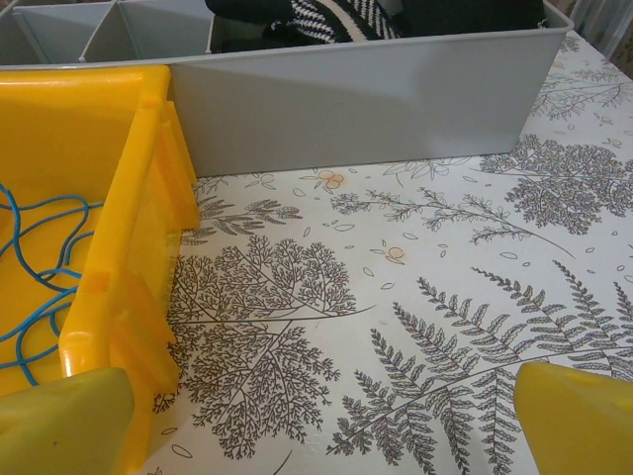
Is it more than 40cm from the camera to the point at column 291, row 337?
no
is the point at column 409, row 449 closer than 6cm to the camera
no
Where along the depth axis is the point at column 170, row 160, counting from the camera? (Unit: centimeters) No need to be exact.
17
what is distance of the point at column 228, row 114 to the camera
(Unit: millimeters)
207
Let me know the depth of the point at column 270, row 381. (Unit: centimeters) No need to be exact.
16
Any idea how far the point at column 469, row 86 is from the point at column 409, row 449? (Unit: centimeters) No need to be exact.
18
